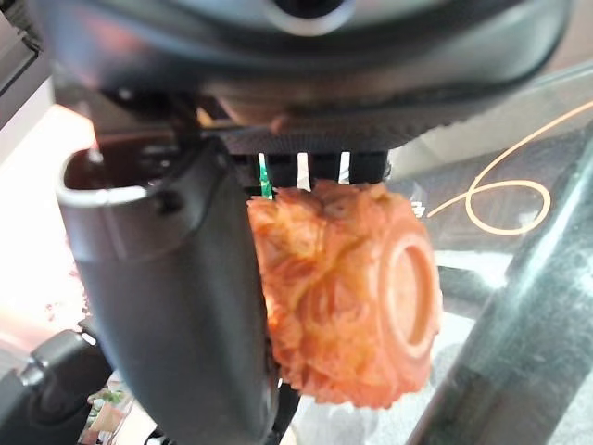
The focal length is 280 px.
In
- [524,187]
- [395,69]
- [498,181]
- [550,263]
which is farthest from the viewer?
[498,181]

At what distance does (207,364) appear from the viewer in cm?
6.3

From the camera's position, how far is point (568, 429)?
14.3 centimetres

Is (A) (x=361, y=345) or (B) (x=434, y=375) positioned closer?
(A) (x=361, y=345)

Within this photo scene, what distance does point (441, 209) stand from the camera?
1.077 feet

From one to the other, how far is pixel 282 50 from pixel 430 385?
26.0cm

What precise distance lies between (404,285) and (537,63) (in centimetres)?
6.2

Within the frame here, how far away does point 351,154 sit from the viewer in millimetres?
96

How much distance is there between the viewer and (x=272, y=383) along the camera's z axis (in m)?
0.084

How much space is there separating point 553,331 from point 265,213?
0.204m

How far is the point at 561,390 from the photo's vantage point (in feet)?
0.509

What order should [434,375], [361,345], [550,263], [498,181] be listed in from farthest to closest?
[498,181]
[434,375]
[550,263]
[361,345]

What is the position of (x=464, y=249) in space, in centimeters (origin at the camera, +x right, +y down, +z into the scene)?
(16.4, 2.0, 26.8)

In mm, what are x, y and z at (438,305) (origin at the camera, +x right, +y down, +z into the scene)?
(49, 26, 95)

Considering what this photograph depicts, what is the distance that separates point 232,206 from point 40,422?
38.7 cm

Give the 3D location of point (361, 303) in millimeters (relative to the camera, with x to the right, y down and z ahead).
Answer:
(19, 21, 79)

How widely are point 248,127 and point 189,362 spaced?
53mm

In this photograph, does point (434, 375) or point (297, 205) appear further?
point (434, 375)

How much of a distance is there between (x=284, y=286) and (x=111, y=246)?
48mm

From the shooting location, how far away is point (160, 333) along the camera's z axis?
5.6 cm

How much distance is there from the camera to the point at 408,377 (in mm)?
86

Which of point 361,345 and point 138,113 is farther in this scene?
point 361,345

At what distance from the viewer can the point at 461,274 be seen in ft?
0.838
